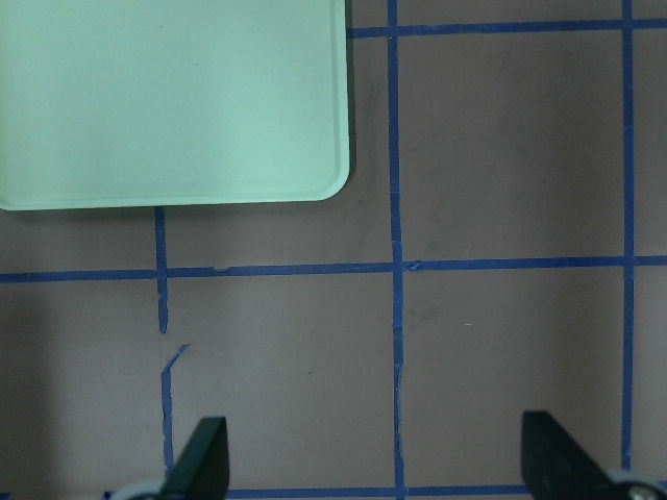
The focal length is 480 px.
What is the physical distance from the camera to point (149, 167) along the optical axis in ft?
1.623

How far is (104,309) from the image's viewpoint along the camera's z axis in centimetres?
50.5

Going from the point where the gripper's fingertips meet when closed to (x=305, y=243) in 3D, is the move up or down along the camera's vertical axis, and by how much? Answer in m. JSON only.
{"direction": "up", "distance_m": 0.067}

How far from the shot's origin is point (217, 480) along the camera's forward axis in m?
0.133

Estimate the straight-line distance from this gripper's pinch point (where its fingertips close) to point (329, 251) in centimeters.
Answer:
34.5

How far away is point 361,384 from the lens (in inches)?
20.03

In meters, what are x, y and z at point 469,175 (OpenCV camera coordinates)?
(0.137, -0.078, 0.494)

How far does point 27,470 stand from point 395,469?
0.395 metres

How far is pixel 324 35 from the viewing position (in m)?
0.485

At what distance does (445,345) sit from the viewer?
0.506 metres

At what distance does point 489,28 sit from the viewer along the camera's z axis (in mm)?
485

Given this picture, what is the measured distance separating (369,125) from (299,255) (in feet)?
0.495

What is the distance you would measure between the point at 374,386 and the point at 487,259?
177mm

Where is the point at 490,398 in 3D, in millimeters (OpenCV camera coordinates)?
(163, 154, 509)

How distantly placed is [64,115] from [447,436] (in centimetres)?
51.9

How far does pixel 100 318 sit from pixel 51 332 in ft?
0.180

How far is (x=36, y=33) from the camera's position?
48.6 centimetres

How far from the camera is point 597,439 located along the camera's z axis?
1.674 feet

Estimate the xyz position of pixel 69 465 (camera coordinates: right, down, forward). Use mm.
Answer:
(-285, 229, 516)

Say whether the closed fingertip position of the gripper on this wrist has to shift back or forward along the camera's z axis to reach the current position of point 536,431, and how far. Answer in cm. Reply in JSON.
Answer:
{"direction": "back", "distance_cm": 2.5}

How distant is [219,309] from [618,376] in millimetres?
424

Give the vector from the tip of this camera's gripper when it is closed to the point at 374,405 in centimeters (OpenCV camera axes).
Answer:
(3.0, 10.5, 35.0)
